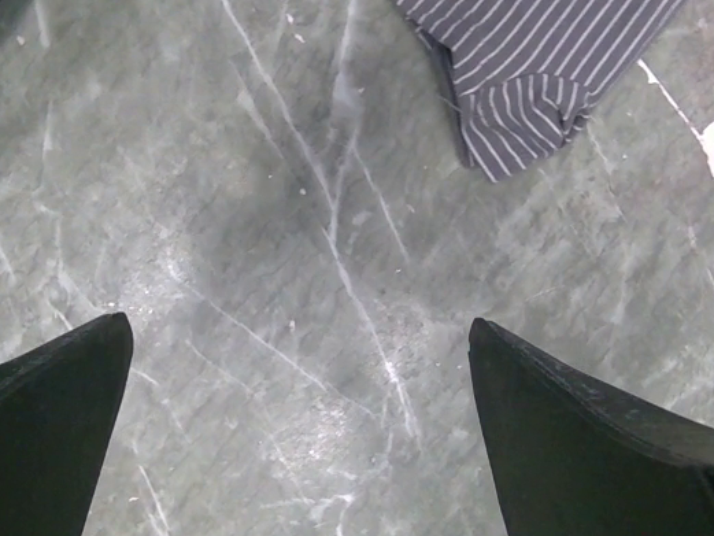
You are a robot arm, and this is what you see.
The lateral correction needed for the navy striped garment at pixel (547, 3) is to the right.
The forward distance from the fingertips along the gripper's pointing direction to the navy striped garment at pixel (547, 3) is 17.9 cm.
